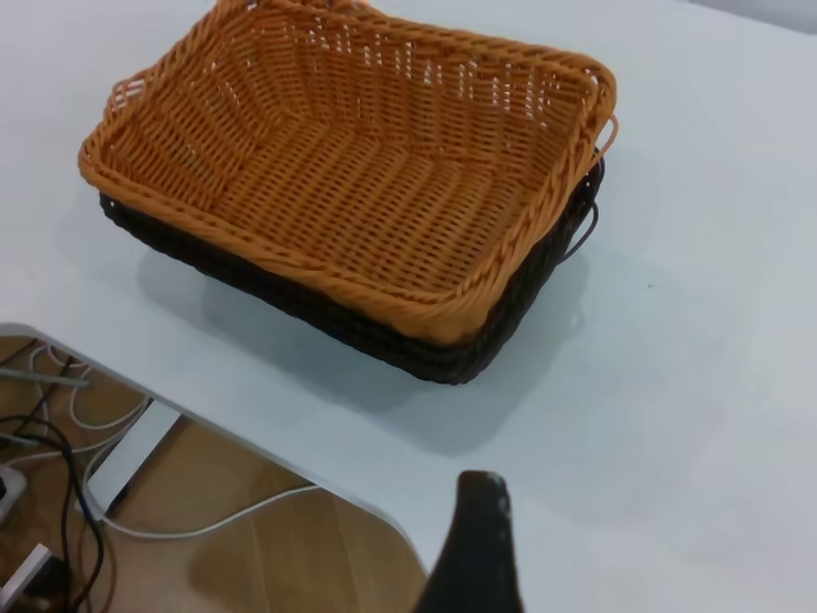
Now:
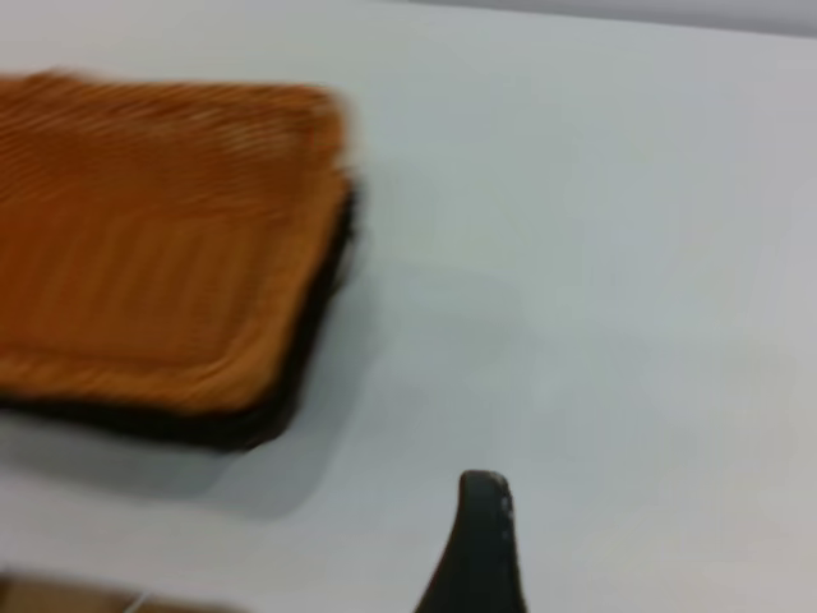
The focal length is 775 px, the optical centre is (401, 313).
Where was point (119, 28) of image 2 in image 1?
out of view
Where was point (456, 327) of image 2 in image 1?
[663, 326]
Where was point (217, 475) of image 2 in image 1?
[401, 401]
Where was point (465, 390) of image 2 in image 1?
[657, 389]
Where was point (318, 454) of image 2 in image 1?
[497, 408]
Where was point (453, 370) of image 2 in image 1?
[650, 367]
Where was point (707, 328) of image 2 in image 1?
out of view
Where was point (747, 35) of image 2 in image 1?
out of view
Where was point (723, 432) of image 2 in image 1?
out of view
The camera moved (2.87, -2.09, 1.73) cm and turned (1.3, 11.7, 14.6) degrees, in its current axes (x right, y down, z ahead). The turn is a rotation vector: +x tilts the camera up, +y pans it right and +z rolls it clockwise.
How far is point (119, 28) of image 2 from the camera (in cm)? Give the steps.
In image 1: out of view, so can't triangulate
Depth by eye ≈ 75.1 cm
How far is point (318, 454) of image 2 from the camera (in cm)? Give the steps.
In image 1: (497, 408)
Lens distortion: small
With the camera's turn undone = (497, 408) rotated by (-1.3, -11.7, -14.6) degrees = (363, 418)
Disparity in x = 363 - 318 = 45 px
Pixels from centre = 363 - 401 = -38 px
Depth = (focal length × move right - pixels from centre × move ahead) / disparity = (775 × 2.87 - (-38) × 1.73) / 45 = (2224.25 - (-65.74)) / 45 = 2289.99 / 45 = 50.9 cm
